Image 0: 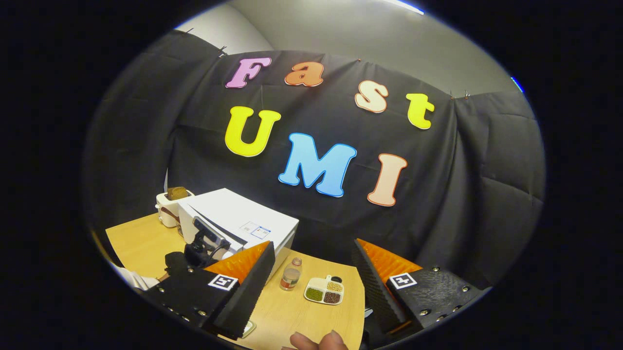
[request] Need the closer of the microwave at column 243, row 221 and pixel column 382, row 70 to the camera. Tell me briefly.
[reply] Should be the microwave at column 243, row 221.
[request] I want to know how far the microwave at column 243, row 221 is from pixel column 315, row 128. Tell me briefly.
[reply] My estimate is 57.8 cm.
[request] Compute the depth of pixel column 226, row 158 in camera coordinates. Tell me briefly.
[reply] It's about 78.1 cm away.
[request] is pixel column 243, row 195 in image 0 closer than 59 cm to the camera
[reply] No
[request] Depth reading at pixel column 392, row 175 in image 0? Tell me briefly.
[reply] Maybe 72.6 cm.
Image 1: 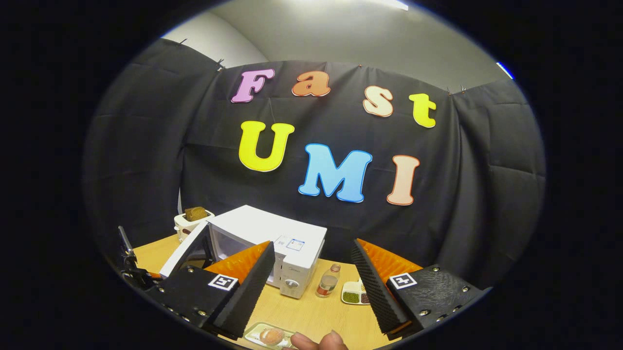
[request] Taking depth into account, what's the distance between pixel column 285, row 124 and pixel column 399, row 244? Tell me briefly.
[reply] About 98.6 cm, straight-line.
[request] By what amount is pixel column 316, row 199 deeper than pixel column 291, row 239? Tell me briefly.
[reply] Around 31.0 cm deeper.
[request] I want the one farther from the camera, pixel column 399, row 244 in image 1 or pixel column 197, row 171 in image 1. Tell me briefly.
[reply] It's pixel column 197, row 171 in image 1.
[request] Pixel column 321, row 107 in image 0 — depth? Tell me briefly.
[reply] It's roughly 73.6 cm from the lens.
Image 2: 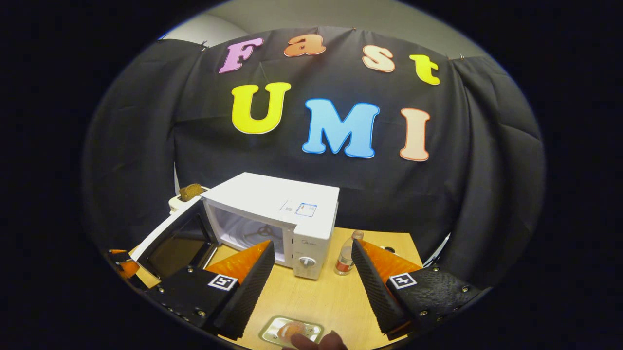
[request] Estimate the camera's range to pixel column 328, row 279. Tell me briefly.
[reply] Its depth is about 39.5 cm.
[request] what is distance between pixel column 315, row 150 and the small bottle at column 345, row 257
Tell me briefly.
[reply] Around 49.5 cm, point to point.
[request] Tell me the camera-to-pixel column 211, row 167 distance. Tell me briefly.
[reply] It's about 76.6 cm away.
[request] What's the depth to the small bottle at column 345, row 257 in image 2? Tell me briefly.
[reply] Estimated at 37.1 cm.
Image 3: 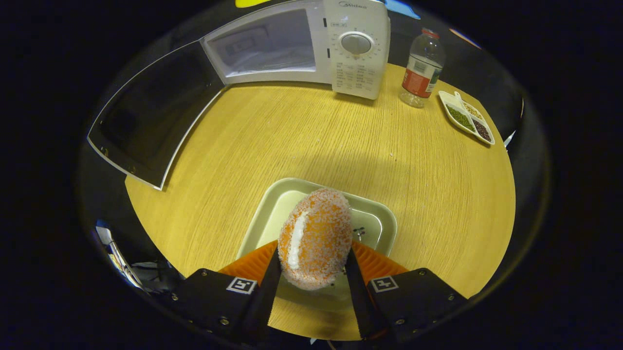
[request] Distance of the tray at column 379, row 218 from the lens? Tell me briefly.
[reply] It's about 15.1 cm away.
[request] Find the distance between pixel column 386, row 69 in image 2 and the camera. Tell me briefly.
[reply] Roughly 54.3 cm.
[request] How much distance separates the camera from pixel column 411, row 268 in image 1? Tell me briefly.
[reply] Roughly 7.7 cm from the viewpoint.
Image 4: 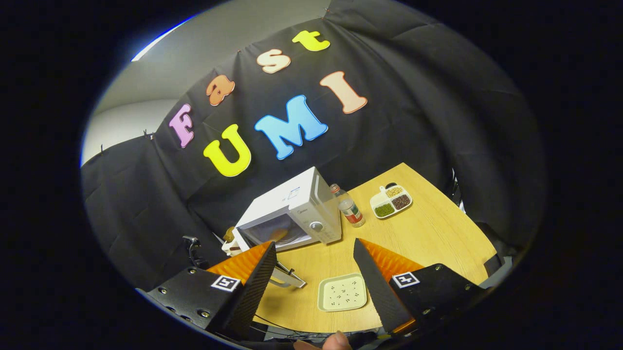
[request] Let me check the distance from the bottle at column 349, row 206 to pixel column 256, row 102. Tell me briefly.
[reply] Estimated: 80.4 cm.
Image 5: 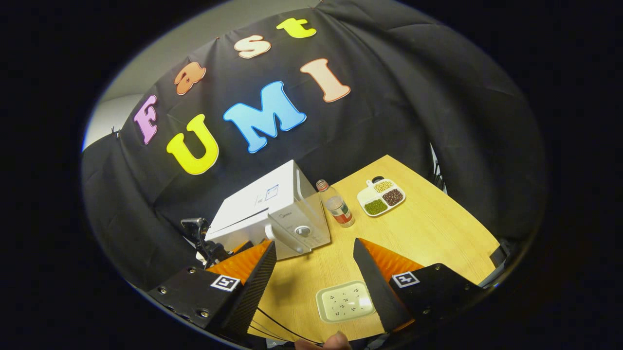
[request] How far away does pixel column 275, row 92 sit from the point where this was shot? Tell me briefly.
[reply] That's 62.4 cm.
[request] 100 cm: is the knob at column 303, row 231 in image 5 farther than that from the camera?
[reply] No
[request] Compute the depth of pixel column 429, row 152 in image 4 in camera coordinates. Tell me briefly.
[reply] Looks like 73.7 cm.
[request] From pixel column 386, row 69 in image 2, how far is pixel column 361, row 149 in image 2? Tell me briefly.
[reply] It's about 52.8 cm.
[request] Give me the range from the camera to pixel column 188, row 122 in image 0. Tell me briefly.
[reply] It's roughly 78.5 cm from the lens.
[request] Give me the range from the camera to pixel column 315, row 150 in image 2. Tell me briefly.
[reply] It's roughly 67.7 cm from the lens.
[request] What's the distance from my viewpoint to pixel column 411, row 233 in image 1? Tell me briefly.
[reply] It's roughly 70.1 cm from the lens.
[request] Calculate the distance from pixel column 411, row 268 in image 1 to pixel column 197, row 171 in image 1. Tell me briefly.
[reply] I get 117.8 cm.
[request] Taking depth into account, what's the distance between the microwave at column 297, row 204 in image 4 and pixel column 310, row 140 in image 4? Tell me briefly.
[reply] Somewhere around 47.2 cm.
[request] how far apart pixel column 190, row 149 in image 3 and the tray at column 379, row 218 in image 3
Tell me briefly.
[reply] ~34.5 cm
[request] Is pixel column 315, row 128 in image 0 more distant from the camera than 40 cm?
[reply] Yes
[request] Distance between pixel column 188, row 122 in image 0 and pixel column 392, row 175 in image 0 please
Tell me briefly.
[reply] Approximately 138.0 cm.
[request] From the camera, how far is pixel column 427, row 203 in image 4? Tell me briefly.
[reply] It's about 43.3 cm away.
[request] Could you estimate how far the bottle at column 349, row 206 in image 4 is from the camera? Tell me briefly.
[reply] It's about 51.5 cm away.
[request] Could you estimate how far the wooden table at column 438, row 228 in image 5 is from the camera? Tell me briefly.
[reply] It's 31.1 cm away.
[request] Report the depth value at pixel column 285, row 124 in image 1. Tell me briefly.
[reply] Somewhere near 78.6 cm.
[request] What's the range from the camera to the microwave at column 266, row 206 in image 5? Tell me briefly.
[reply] That's 40.4 cm.
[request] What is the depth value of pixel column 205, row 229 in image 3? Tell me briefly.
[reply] The camera is 16.8 cm from pixel column 205, row 229 in image 3.
